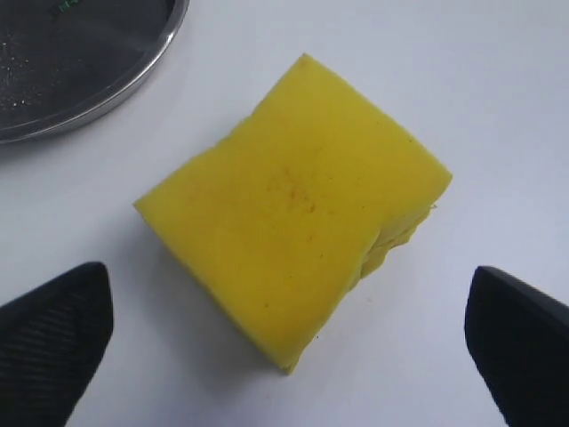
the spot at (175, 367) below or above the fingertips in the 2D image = below
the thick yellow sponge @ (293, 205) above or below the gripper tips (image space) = above
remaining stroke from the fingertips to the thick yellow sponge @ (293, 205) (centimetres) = 7.9
